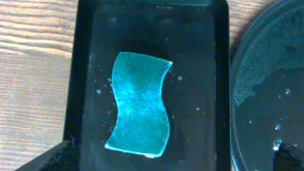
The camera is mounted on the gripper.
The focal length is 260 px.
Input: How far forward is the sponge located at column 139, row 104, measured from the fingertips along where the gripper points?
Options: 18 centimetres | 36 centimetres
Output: 18 centimetres
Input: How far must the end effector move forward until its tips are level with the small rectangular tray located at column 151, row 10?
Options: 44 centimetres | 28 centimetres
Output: 28 centimetres
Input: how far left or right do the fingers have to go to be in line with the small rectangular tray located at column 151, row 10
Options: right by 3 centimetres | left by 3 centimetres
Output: left by 3 centimetres
